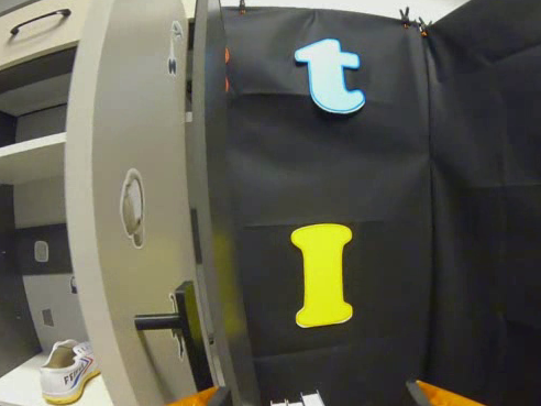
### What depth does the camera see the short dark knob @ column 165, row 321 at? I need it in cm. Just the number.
18.6

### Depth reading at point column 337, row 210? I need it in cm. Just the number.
101.7

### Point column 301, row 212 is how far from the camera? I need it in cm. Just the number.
100.4

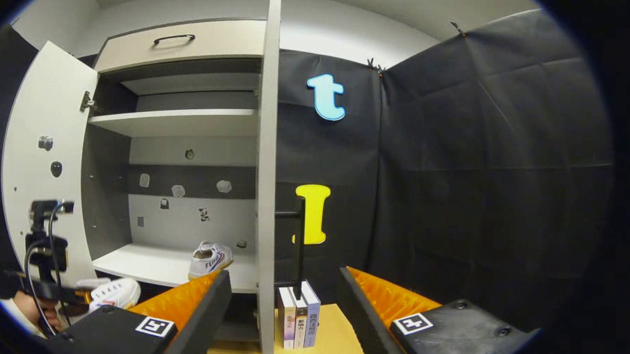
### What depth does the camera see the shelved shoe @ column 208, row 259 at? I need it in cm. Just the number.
47.7

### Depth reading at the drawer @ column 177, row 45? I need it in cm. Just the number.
39.0

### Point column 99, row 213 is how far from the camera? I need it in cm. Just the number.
40.8

